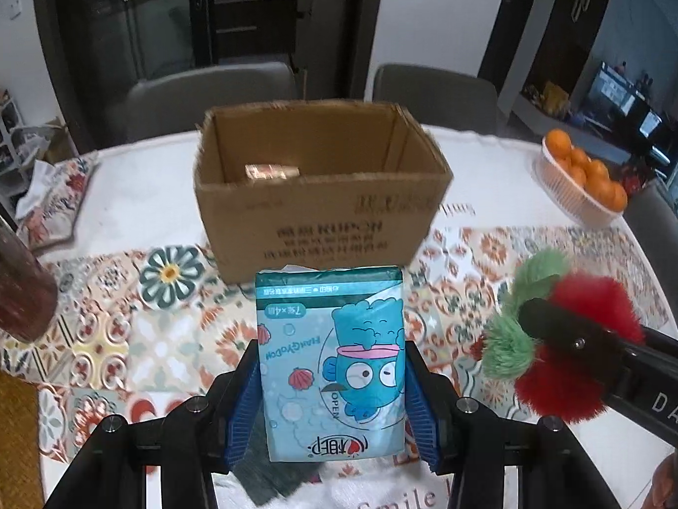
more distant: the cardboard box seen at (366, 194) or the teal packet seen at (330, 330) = the cardboard box
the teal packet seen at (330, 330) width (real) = 1.9 inches
